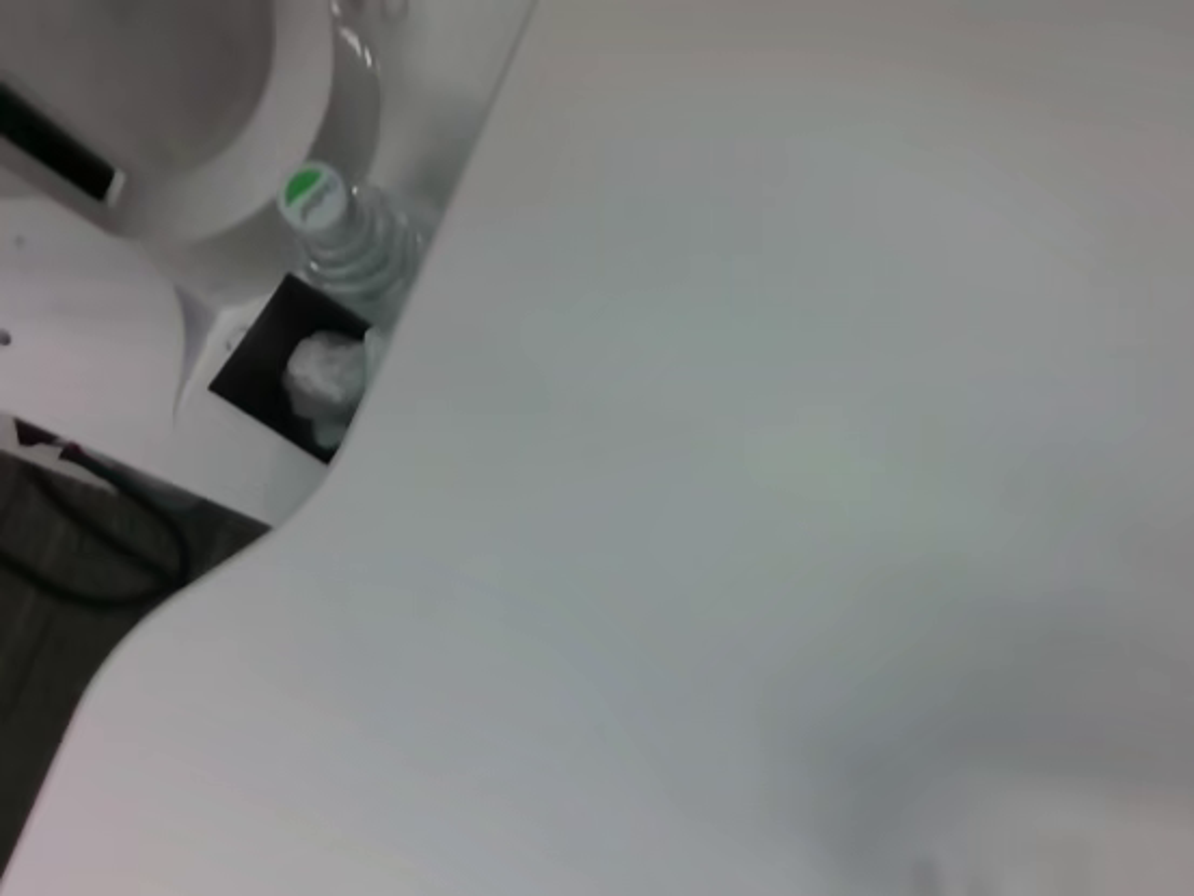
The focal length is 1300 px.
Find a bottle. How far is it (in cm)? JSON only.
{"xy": [361, 242], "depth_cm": 60.9}
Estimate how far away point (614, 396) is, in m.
0.244
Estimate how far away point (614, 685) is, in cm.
23.9
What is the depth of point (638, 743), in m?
0.238
